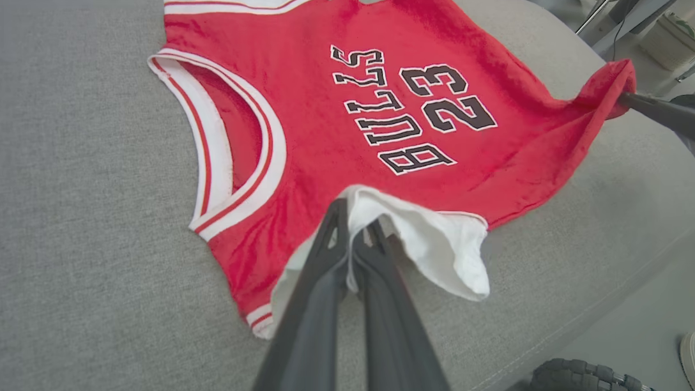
From the look of it, the point at (561,91) is forty-one centimetres from the camera.
In this image, the depth of the point at (256,75) is roughly twenty-seven centimetres.
Comparing the point at (116,43) and the point at (672,64), the more distant object is the point at (672,64).
The z-distance from the camera to the point at (48,172) is nineteen centimetres.
The point at (108,326) is at a depth of seventeen centimetres.
